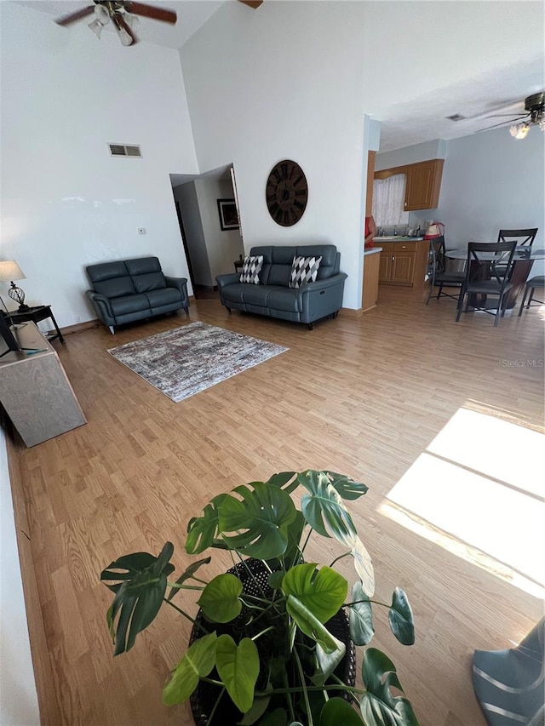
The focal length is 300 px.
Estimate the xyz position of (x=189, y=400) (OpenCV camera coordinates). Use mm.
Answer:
(-732, 330, 2623)

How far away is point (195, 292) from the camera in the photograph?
6844mm

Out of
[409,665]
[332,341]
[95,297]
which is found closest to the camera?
[409,665]

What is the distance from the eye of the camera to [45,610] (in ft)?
4.01

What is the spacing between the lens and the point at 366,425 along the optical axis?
6.85 feet

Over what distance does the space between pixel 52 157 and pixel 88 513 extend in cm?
511

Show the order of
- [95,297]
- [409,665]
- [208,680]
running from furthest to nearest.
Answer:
[95,297] > [409,665] > [208,680]

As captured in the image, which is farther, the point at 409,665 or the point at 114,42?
the point at 114,42

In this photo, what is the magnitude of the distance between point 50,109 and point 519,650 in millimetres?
6690

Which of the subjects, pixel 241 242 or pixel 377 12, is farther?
pixel 241 242

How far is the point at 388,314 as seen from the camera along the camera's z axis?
4.28 metres

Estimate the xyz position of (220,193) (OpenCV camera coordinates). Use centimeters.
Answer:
(-114, -374, 656)

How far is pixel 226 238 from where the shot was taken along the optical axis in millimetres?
6855

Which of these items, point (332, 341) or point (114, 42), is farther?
point (114, 42)

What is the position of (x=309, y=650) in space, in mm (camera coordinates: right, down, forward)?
(82, 637, 659)

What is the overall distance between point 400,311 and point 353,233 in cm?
136

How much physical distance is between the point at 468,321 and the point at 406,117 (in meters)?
2.54

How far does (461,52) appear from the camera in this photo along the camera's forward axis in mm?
2523

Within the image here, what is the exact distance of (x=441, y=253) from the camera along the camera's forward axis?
4543mm

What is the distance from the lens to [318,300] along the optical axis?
12.2 feet

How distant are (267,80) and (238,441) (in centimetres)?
477

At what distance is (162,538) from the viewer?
4.75ft

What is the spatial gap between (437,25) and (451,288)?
3.84 m
